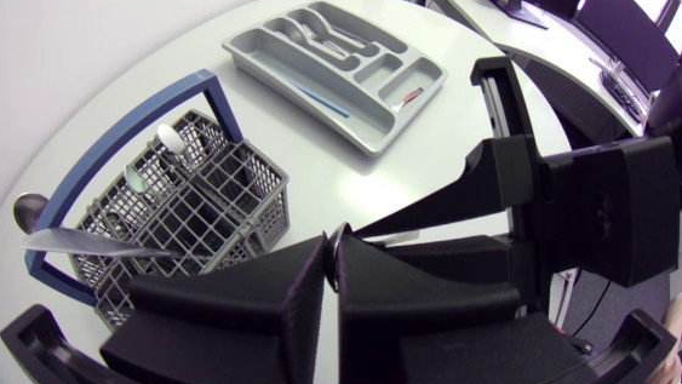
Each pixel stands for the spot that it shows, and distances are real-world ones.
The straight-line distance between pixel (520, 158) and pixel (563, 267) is 5.3 cm.
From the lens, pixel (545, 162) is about 9.2 cm away.
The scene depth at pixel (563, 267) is 8.6 cm.
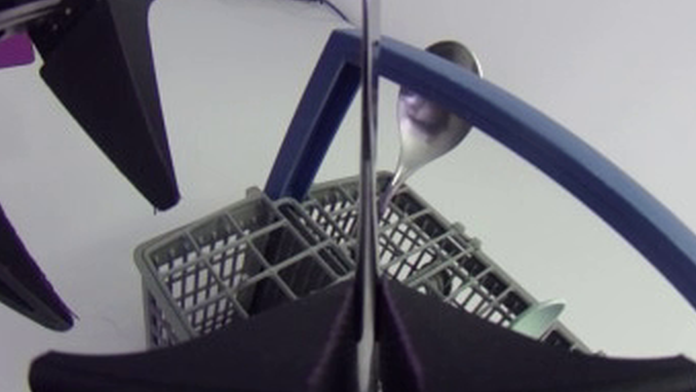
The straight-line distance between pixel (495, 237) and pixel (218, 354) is 43.3 cm.
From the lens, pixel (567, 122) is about 58.0 cm away.
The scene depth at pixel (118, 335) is 25.1 cm.
